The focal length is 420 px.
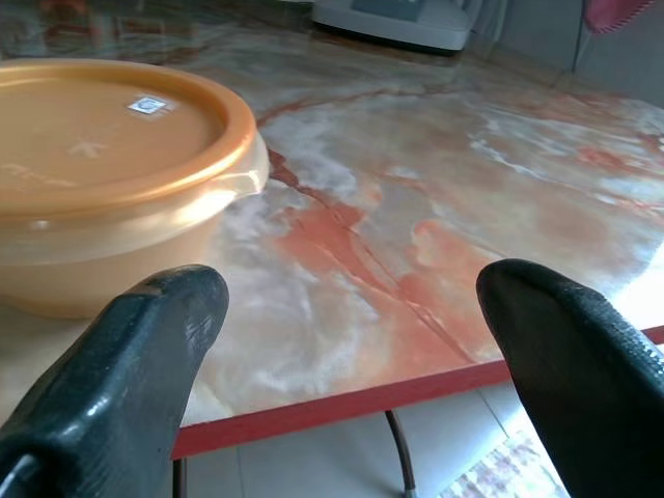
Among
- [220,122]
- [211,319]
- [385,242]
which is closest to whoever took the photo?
[211,319]

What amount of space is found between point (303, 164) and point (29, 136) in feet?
0.50

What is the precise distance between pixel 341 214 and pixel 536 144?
8.95 inches

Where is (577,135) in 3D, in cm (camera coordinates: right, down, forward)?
(23.5, -10.4, 39.6)

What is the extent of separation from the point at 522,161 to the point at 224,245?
24.8 centimetres

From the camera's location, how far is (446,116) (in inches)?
15.25

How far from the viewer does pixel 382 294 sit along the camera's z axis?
184 millimetres

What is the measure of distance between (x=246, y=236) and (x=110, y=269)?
80mm

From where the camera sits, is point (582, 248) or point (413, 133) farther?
point (413, 133)

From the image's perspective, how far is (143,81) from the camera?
0.19 meters

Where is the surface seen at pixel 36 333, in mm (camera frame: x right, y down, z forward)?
(-103, 32, 146)

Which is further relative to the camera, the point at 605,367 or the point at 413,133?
the point at 413,133

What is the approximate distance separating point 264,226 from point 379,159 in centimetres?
11.6

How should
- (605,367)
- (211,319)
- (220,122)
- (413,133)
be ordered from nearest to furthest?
(605,367) → (211,319) → (220,122) → (413,133)

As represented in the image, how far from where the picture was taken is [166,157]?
0.15 metres

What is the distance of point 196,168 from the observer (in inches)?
5.06

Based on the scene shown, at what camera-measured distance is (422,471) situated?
841mm

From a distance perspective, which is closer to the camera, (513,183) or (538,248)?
(538,248)

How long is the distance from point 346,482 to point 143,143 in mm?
825

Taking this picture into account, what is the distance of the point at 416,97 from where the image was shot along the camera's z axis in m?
0.42

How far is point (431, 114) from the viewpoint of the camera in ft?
1.26

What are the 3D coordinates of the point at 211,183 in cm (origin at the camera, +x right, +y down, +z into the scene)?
(-3.8, -1.9, 13.2)

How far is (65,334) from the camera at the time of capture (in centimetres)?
14.7
